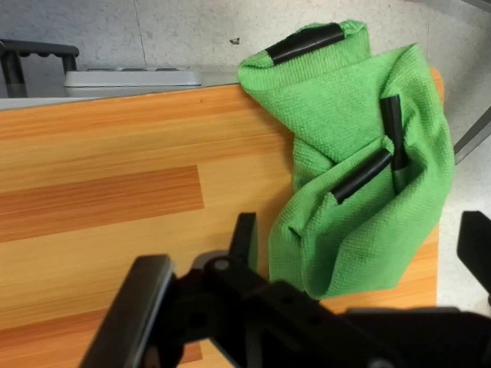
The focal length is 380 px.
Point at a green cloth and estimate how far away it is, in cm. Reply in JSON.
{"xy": [343, 246], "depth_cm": 23.2}
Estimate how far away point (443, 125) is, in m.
0.247
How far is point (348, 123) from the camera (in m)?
0.244
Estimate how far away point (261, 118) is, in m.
0.249
